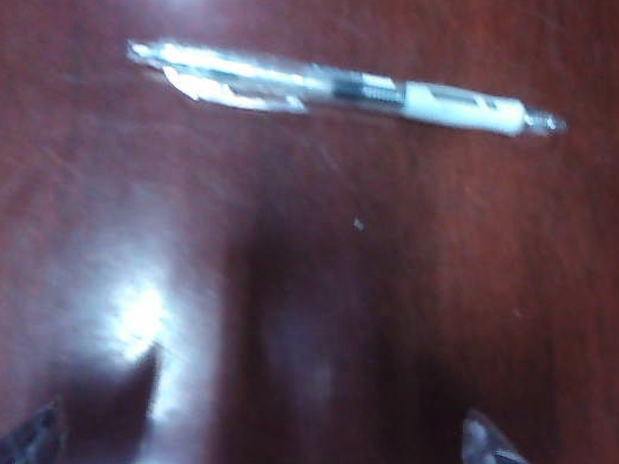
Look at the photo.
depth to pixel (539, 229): 18.1 centimeters
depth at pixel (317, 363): 16.7 centimeters
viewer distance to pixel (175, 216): 16.6 centimeters
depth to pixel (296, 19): 17.8 centimeters
